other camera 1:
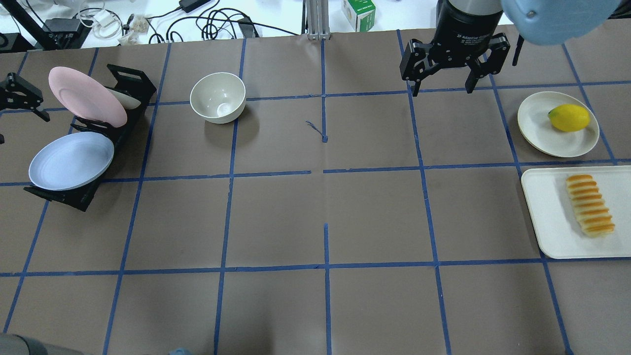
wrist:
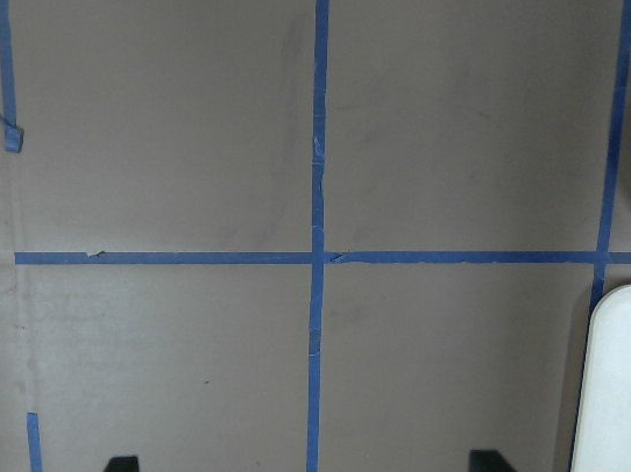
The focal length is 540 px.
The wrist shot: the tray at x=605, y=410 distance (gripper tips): 438 mm
